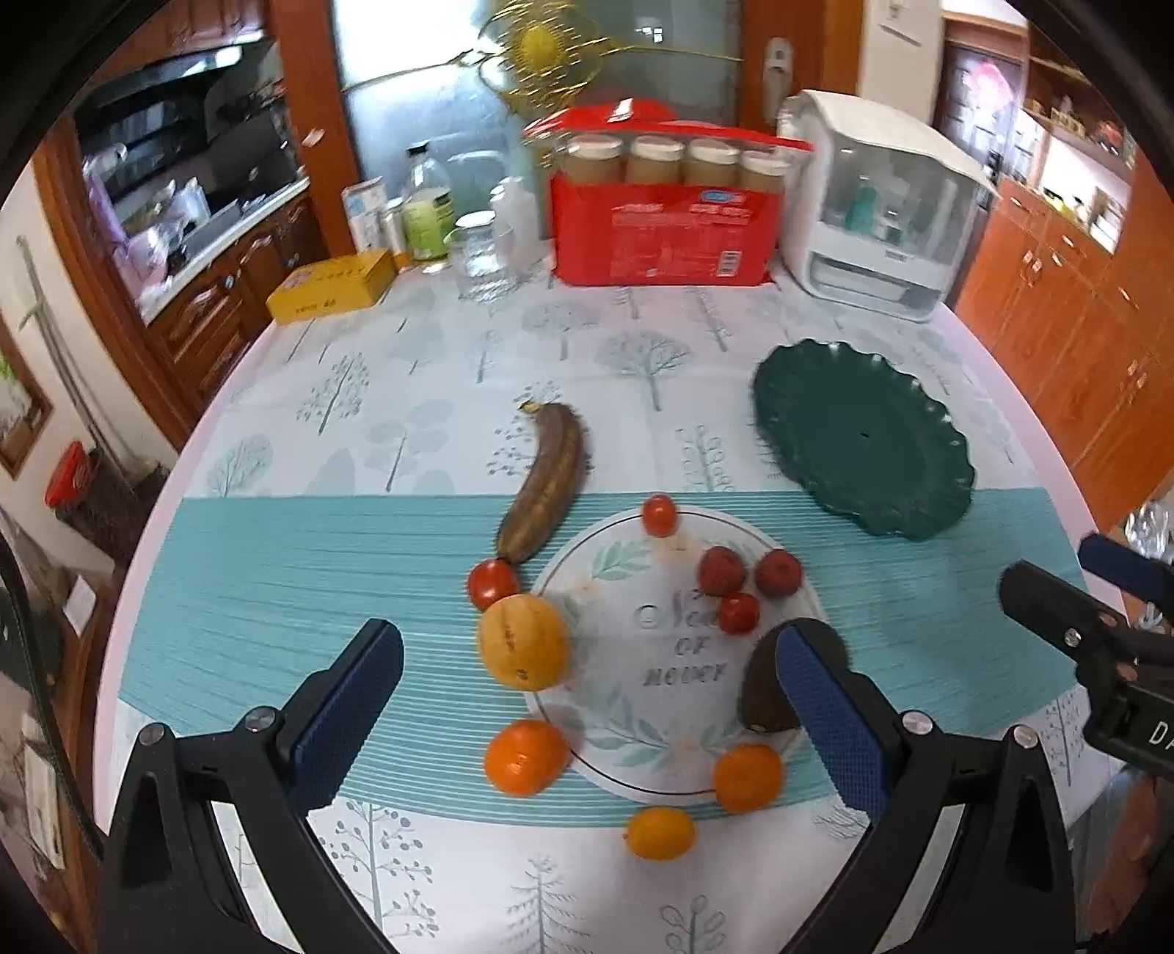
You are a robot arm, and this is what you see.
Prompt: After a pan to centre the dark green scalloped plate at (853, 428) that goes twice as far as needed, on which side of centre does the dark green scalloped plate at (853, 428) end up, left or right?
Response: left

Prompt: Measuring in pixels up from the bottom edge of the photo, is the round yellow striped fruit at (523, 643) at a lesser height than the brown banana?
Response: yes

